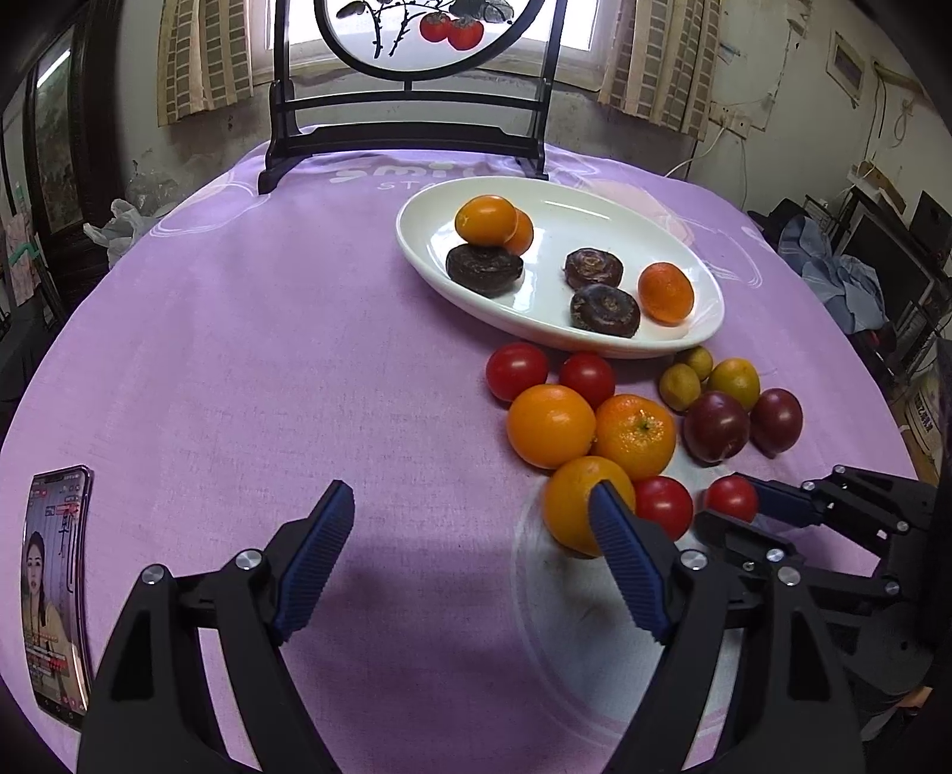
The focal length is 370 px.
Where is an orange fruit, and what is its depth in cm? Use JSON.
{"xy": [550, 423], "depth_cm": 14.6}
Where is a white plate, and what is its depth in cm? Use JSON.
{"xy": [570, 218], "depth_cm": 31.9}
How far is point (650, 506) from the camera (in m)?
0.13
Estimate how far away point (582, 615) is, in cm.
12.1
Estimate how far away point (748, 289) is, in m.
0.31
